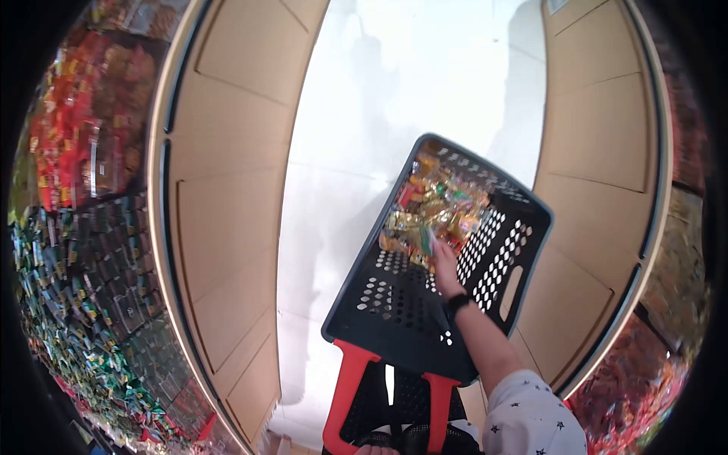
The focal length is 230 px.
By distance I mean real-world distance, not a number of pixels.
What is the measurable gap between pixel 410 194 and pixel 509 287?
47.4 cm

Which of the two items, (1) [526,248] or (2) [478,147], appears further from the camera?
(2) [478,147]

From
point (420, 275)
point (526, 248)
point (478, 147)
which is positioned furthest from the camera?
point (478, 147)

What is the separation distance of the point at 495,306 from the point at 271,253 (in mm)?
954

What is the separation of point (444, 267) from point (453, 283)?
49 millimetres

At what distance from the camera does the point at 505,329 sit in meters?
0.421

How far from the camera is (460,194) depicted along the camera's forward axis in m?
0.737

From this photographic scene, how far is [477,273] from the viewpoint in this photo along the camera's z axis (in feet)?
2.150

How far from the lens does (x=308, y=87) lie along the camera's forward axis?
875 millimetres

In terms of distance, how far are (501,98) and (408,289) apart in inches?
34.90

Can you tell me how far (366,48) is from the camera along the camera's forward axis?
31.11 inches

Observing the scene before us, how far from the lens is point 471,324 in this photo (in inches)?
14.74

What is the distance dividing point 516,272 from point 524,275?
0.111 feet

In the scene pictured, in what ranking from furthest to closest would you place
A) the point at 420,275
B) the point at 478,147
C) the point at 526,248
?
the point at 478,147 > the point at 420,275 > the point at 526,248

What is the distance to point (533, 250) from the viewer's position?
0.442m

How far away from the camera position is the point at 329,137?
0.918 metres

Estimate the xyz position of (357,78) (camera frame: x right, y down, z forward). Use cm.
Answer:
(-2.8, -63.3, 83.1)

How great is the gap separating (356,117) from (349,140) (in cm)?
10.1

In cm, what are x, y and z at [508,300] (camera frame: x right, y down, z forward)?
(33.8, 16.7, 45.4)

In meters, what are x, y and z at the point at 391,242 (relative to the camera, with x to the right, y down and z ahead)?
(0.099, 0.047, 0.854)

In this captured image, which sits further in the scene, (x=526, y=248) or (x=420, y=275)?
(x=420, y=275)

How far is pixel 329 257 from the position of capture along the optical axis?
1054mm
